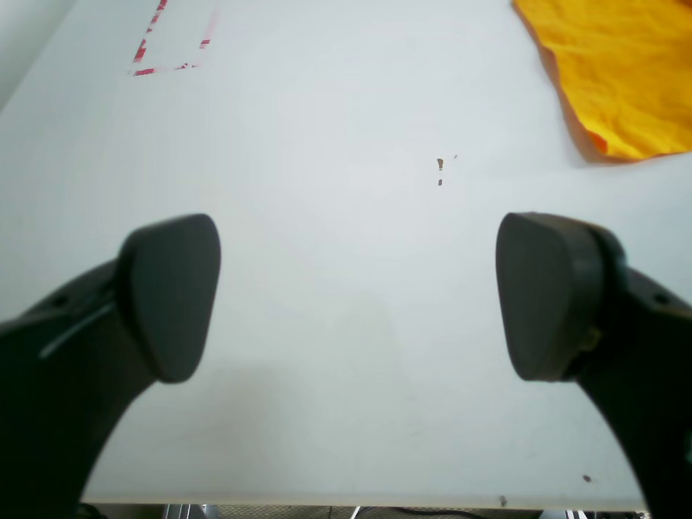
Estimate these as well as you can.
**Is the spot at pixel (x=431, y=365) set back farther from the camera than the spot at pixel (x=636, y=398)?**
Yes.

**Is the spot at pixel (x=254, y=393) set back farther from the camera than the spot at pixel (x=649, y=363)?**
Yes.

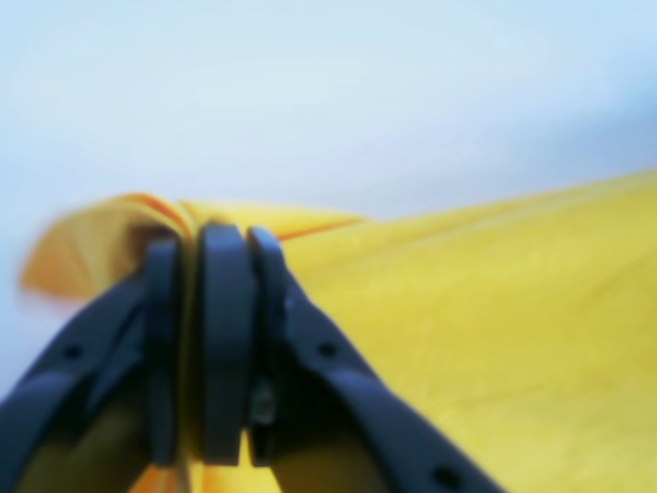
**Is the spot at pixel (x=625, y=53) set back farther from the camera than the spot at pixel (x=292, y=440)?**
Yes.

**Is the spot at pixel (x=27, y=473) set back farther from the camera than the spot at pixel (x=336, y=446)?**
No.

